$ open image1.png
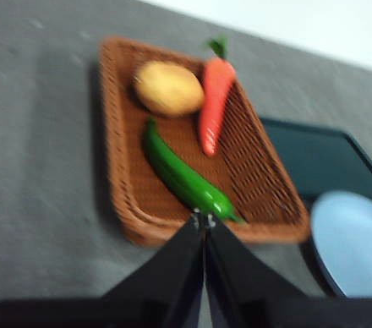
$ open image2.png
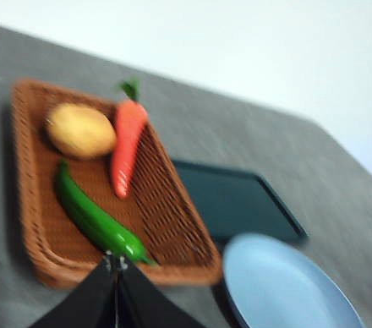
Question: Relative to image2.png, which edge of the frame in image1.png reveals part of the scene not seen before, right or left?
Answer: left

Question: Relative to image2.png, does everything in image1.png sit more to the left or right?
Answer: right

